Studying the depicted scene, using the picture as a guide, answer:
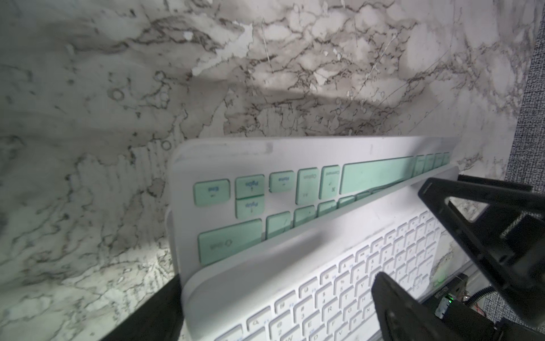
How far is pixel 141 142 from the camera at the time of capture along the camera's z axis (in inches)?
4.07

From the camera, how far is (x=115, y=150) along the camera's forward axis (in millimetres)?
99

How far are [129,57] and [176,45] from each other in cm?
2.4

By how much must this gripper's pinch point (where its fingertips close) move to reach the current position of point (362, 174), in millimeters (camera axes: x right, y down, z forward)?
(47, -50, 12)

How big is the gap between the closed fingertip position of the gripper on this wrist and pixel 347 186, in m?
0.058

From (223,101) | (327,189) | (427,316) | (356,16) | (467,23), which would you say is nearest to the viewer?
(427,316)

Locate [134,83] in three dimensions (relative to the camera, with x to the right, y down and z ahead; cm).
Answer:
(-7.4, -4.3, 9.8)

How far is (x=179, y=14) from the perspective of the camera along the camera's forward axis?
0.101m

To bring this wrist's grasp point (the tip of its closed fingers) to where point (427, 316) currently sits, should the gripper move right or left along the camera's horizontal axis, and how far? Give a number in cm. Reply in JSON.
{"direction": "right", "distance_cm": 5.1}

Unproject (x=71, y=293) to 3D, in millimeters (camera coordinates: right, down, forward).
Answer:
(-109, 59, 100)

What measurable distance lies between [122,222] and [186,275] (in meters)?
0.065

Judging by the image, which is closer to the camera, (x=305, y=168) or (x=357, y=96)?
(x=305, y=168)

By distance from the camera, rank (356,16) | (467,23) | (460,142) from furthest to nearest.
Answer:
1. (460,142)
2. (467,23)
3. (356,16)

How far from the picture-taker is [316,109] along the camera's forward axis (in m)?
0.154

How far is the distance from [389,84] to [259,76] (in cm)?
13.9

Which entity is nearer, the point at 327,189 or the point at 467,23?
the point at 327,189

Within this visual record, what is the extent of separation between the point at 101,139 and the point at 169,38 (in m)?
0.060

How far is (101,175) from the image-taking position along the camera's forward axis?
0.321ft

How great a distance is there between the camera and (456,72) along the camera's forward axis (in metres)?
0.245

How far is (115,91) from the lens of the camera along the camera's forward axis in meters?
0.095

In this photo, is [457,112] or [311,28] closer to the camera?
[311,28]

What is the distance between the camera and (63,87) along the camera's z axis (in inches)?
3.39

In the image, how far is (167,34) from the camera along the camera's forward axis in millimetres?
100

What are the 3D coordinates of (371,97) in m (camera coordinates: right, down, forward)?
(0.088, -0.068, 0.181)

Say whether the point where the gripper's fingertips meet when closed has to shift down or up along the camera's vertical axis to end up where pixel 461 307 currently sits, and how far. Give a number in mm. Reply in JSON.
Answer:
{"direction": "down", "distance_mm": 151}

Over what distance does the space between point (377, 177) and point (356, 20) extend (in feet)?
0.418

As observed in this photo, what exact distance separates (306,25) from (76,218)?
0.582 ft
